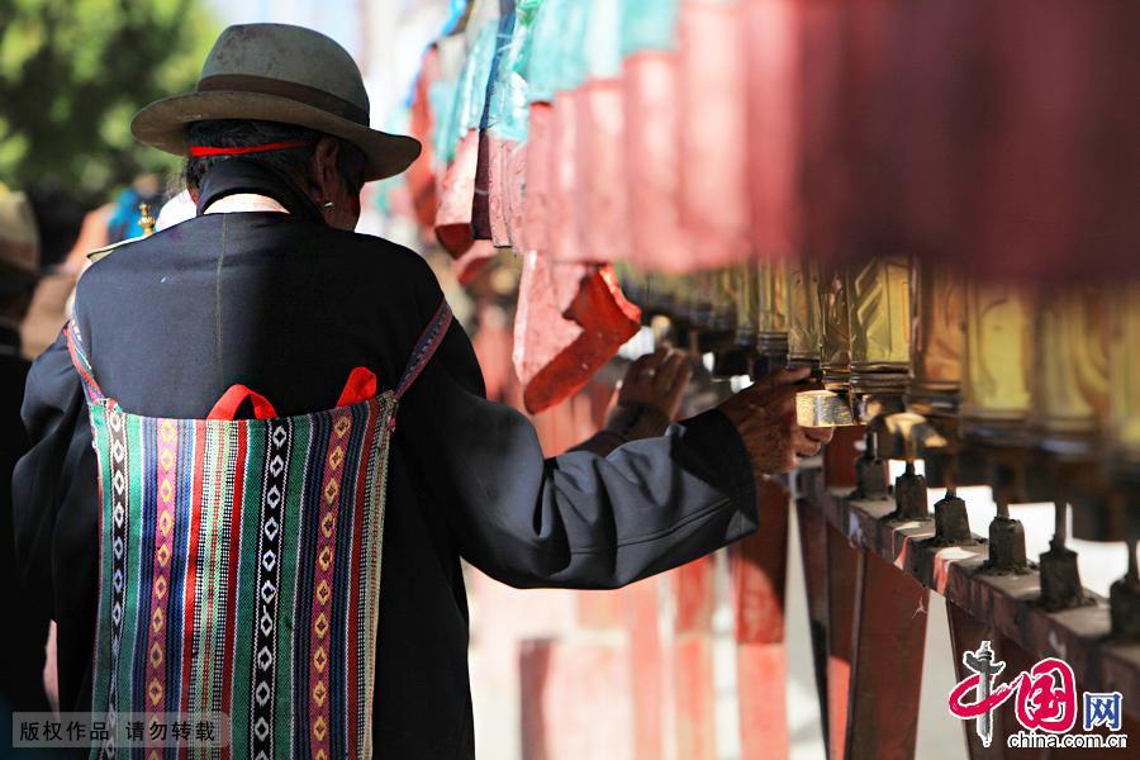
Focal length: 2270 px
(1) For the dark sleeve at <570, 488>, is its width over 0.08 m?
Solution: yes
(2) What's the real length of the wide-brimmed hat at <278, 95>, longest dimension?
Solution: approximately 0.36 m
(3) Estimate the actual length of the hat brim at <267, 108>.
Solution: approximately 0.36 m
(4) What's the distance between the dark sleeve at <570, 488> and the wide-brimmed hat at <278, 95>?
Solution: approximately 0.64 m
